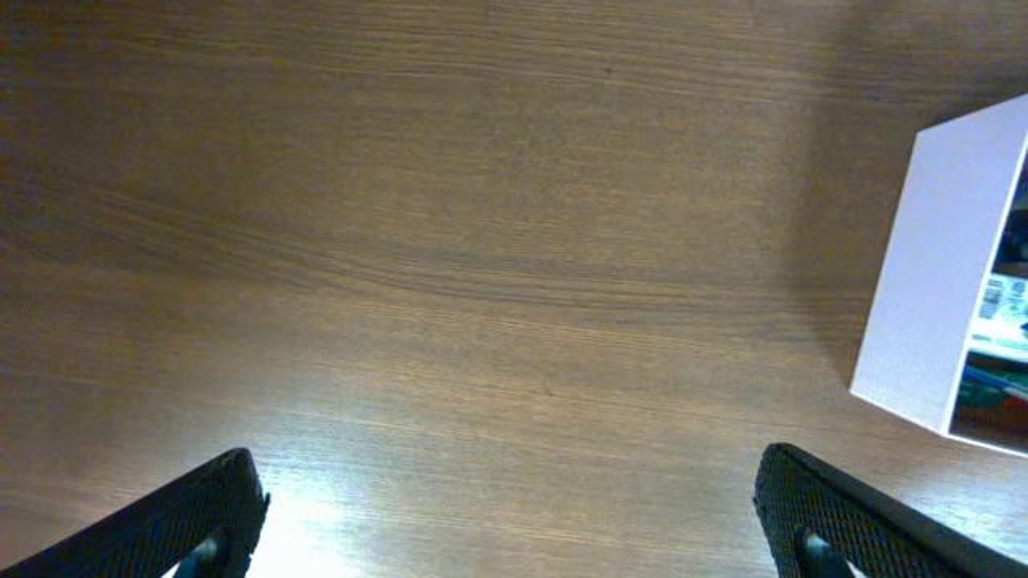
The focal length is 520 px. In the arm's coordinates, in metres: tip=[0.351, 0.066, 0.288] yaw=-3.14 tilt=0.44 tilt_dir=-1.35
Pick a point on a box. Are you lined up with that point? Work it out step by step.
Box: pixel (940, 371)
Going straight down, the gripper lands at: (555, 324)
Error right in the picture: about 0.220 m
Error up in the picture: about -0.014 m
Picture right, in the arm's axes = (cos(yaw), sin(yaw)) = (cos(-3.14), sin(-3.14)) = (-1.000, -0.002)
Picture up, in the arm's axes = (-sin(yaw), cos(yaw)) = (0.002, -1.000)
Move = error right * picture right + error up * picture up = 0.220 * (-1.000, -0.002) + (-0.014) * (0.002, -1.000) = (-0.220, 0.014) m
Target = tip + move = (0.351, 0.066) + (-0.220, 0.014) = (0.131, 0.080) m
Distance to move = sqrt((-0.220)^2 + 0.014^2) = 0.220 m
Lined up (within 0.02 m)? 0.220 >= 0.02, so no
